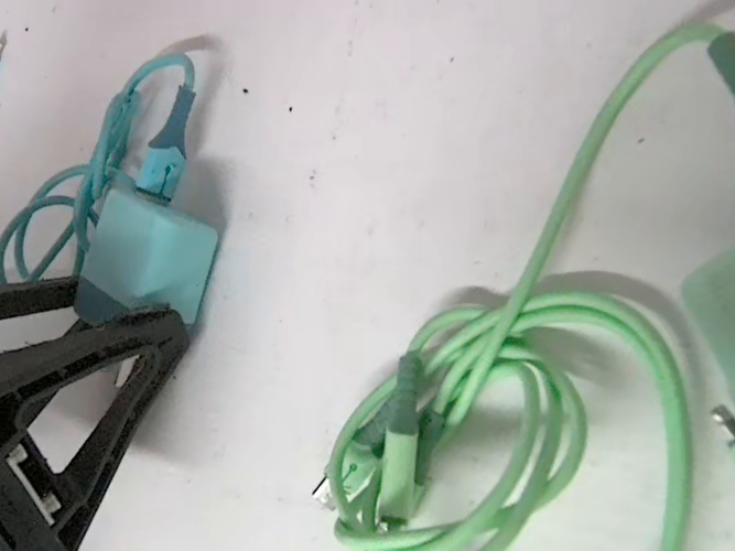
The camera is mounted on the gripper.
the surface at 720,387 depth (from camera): 16.7 centimetres.
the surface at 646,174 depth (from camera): 18.5 centimetres.
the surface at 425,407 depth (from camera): 19.5 centimetres.
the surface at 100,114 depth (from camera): 31.7 centimetres.
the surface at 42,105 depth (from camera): 34.5 centimetres.
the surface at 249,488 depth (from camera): 23.5 centimetres.
